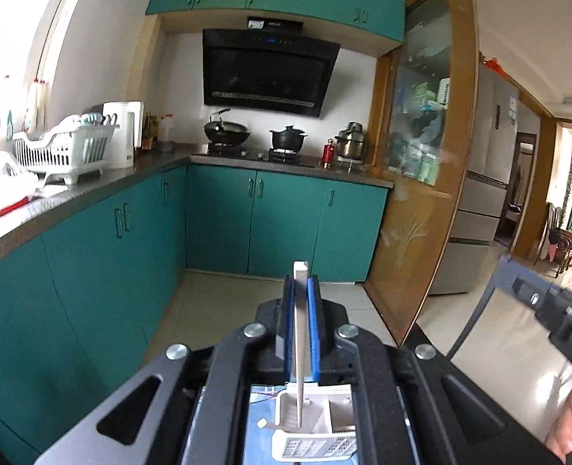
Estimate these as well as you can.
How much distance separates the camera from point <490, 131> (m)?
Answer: 1.22 m
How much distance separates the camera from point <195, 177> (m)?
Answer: 1.40 m
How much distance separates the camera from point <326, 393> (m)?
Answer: 0.29 m
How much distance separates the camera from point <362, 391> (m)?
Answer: 0.05 m
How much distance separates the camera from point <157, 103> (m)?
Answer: 1.62 m
